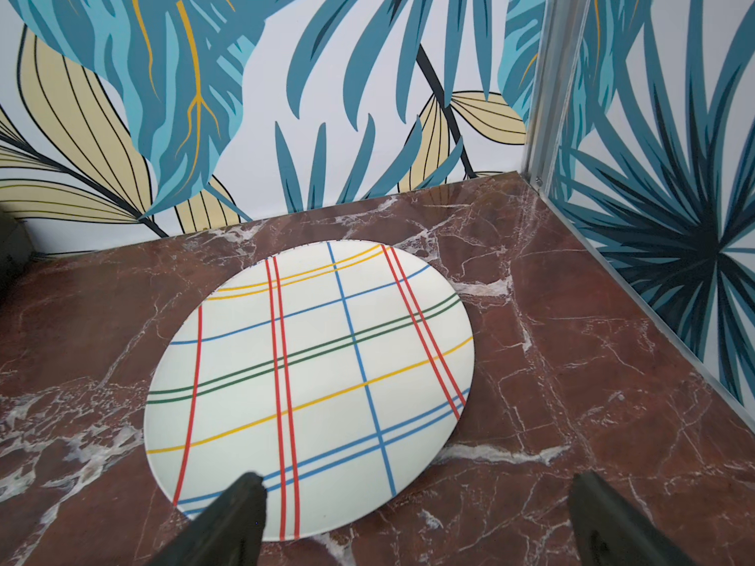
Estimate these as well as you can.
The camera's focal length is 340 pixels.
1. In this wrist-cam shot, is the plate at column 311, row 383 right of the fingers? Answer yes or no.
no
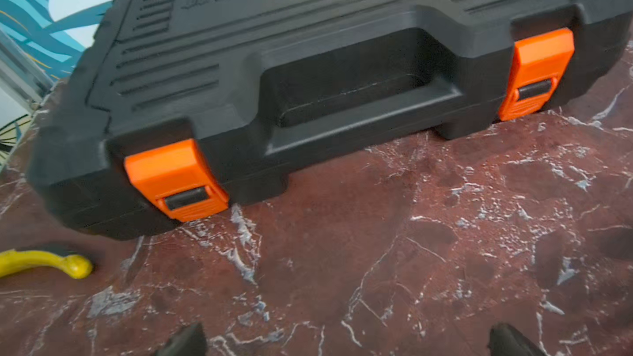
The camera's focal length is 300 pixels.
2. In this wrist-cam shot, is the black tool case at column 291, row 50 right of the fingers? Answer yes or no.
no
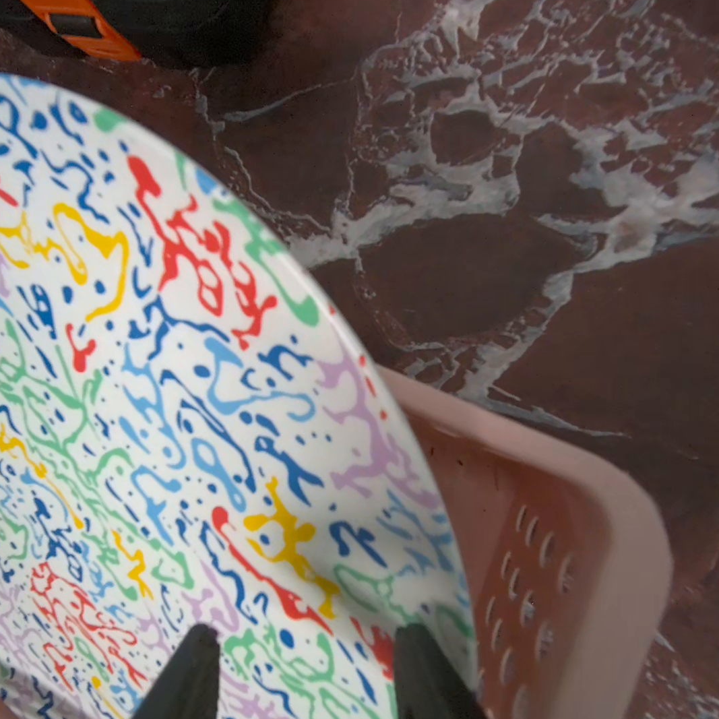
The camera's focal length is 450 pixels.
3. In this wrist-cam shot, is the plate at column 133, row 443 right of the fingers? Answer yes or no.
no
